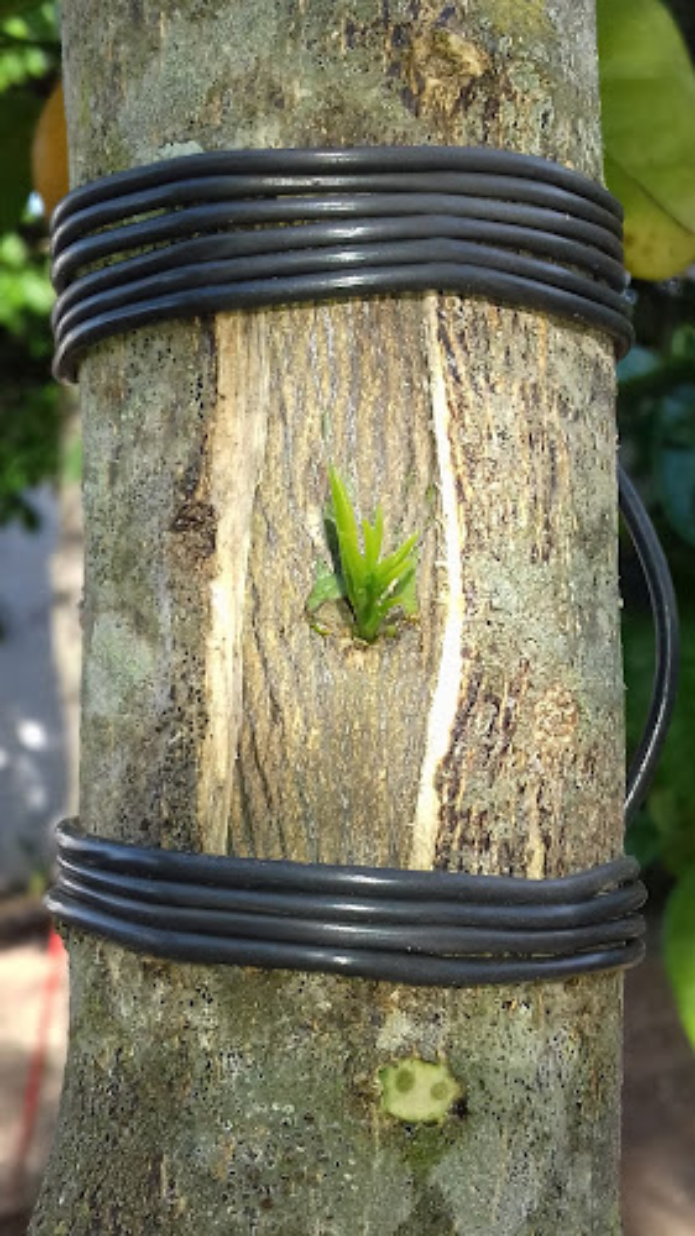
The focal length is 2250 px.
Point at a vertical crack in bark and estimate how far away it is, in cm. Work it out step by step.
Pixel: (451, 609)
Opposite edges: (426, 866), (436, 297)
Size in pixels = √((436 − 426)² + (866 − 297)²) = 569 px
Actual size ≈ 7.4 cm
Depth = focal length × actual size ÷ size in pixels = 2250 × 7.4 ÷ 569 = 29.3 cm
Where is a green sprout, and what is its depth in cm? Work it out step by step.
Pixel: (364, 567)
Opposite edges: (330, 468), (387, 629)
Size in pixels = √((387 − 330)² + (629 − 468)²) = 171 px
Actual size ≈ 2.2 cm
Depth = focal length × actual size ÷ size in pixels = 2250 × 2.2 ÷ 171 = 28.9 cm
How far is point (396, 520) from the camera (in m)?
0.293
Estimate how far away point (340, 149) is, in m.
0.292
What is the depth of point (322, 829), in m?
0.290
